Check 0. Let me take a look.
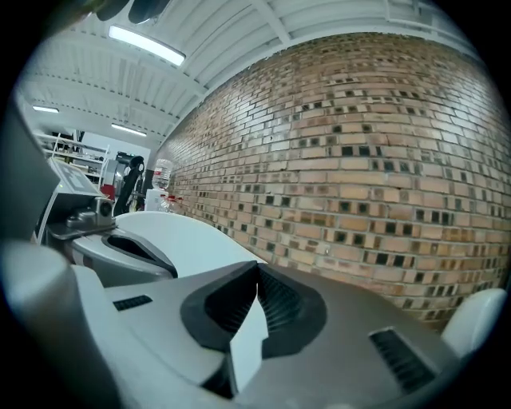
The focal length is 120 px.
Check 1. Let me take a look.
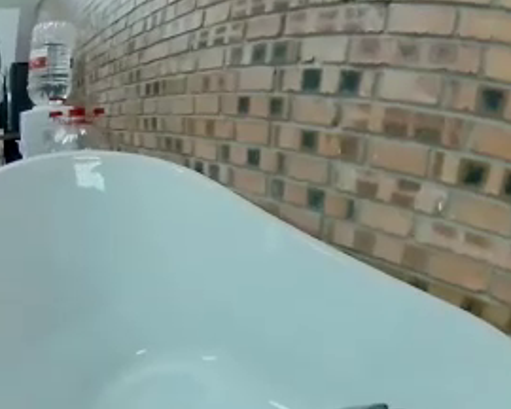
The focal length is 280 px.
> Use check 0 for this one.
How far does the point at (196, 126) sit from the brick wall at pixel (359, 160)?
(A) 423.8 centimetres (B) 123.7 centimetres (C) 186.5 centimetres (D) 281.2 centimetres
C
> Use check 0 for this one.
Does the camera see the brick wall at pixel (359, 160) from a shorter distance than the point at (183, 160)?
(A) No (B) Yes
B
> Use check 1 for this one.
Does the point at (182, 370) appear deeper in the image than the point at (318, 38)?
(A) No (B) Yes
B
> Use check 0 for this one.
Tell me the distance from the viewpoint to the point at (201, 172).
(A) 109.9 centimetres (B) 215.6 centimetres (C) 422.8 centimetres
A
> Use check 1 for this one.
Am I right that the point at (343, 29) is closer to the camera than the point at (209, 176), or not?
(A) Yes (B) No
A
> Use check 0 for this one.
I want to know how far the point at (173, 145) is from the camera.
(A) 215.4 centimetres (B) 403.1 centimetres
A
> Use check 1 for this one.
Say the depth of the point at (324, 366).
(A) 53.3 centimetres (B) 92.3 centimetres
A
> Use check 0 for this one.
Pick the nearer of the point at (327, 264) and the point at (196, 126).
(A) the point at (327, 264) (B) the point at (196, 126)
A
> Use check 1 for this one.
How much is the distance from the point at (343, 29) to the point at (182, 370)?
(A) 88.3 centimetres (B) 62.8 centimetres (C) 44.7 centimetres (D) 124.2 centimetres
A
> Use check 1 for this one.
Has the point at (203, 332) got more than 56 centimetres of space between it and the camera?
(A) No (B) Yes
B
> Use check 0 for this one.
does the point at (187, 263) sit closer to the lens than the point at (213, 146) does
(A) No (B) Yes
B
